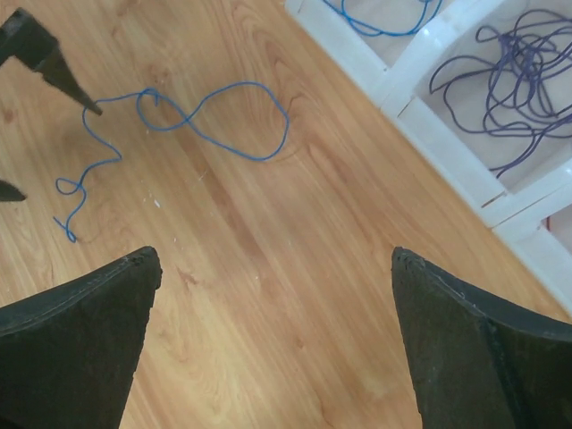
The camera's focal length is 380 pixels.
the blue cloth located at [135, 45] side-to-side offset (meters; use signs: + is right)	Not in this picture.
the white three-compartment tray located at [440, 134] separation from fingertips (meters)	0.183
